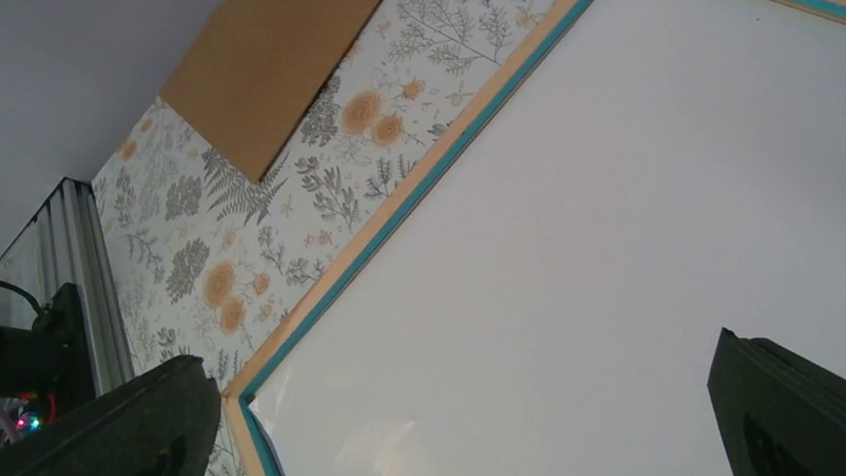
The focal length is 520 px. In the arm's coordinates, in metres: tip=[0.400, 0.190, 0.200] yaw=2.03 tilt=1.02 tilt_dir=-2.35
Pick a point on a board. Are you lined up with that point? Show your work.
Board: pixel (707, 183)
Spot straight below the gripper: (660, 440)
Offset right in the picture ≈ 0.045 m
Offset up in the picture ≈ 0.121 m
Picture right, in the arm's axes = (cos(yaw), sin(yaw)) = (cos(2.03), sin(2.03)) = (-0.443, 0.896)
Picture up, in the arm's axes = (-sin(yaw), cos(yaw)) = (-0.896, -0.443)
Move = offset right × picture right + offset up × picture up = 0.045 × (-0.443, 0.896) + 0.121 × (-0.896, -0.443) = (-0.128, -0.013) m
Target = tip + move = (0.400, 0.190) + (-0.128, -0.013) = (0.272, 0.177) m
Length of the move = √((-0.128)² + (-0.013)²) = 0.129 m
Lined up (within 0.02 m)? 0.129 ≥ 0.02, so no
